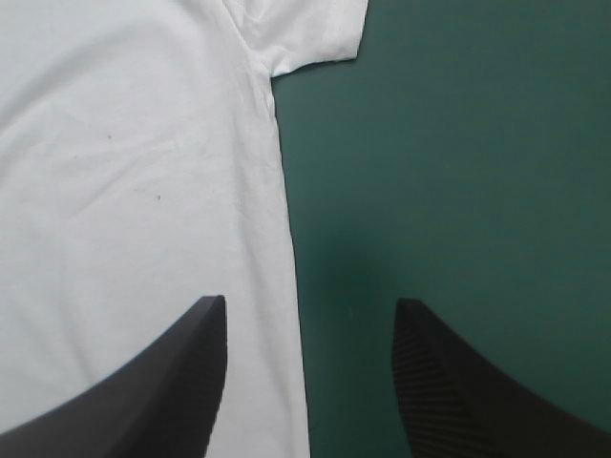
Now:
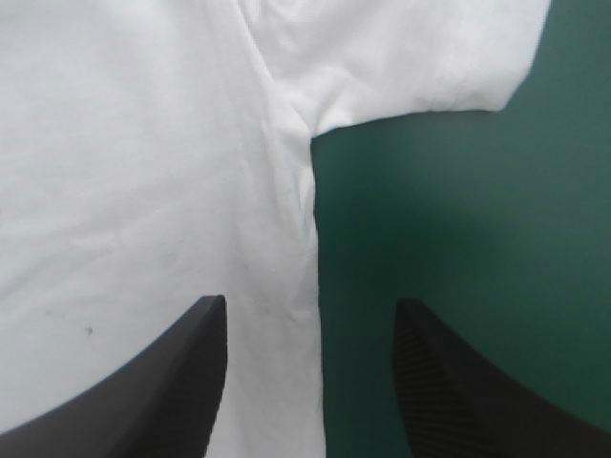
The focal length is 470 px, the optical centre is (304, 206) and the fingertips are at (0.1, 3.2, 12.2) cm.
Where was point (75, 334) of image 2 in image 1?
[151, 200]
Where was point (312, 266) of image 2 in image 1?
[277, 147]
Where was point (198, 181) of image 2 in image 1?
[216, 105]
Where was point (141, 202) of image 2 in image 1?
[187, 123]
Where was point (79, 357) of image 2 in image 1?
[153, 214]
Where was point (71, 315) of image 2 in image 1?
[148, 189]
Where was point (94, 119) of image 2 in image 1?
[162, 84]
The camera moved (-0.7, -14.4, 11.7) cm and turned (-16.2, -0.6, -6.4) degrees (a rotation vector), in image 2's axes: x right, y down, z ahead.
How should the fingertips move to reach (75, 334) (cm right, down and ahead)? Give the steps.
Same point in image 1: (151, 200)
Lens distortion: small
Without the rotation = (151, 200) rotated by (16.2, 0.6, 6.4) degrees = (158, 45)
Shift in y = 45 - 334 = -289 px
Pixels from centre = 45 - 206 = -161 px
Depth = (focal length * move down - pixels from centre * move ahead) / shift = (470 * (-14.4) - (-161) * 11.7) / (-289) = (-6768 - (-1883.7)) / (-289) = -4884.3 / (-289) = 16.9 cm
Right of the camera ≈ -8.1 cm
Down from the camera ≈ 4.5 cm
From the fingertips = (right, down, depth) - fingertips = (-8.1, 4.5, 16.9) - (0.1, 3.2, 12.2) = (-8.2, 1.3, 4.7) cm
Between the fingers? no
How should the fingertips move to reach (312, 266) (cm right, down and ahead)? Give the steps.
Same point in image 1: (277, 147)
Lens distortion: small
Without the rotation = (277, 147) rotated by (16.2, 0.6, 6.4) degrees = (295, 1)
Shift in y = 1 - 266 = -265 px
Pixels from centre = 1 - 206 = -205 px
Depth = (focal length * move down - pixels from centre * move ahead) / shift = (470 * (-14.4) - (-205) * 11.7) / (-265) = (-6768 - (-2398.5)) / (-265) = -4369.5 / (-265) = 16.5 cm
Right of the camera = (x - centre x) * depth / focal length = (312 - 304) * 16.5 / 470 = 0.3 cm
Down from the camera = (y - centre y) * depth / focal length = (266 - 206) * 16.5 / 470 = 2.1 cm
From the fingertips = (right, down, depth) - fingertips = (0.3, 2.1, 16.5) - (0.1, 3.2, 12.2) = (0.2, -1.1, 4.3) cm
Between the fingers? no
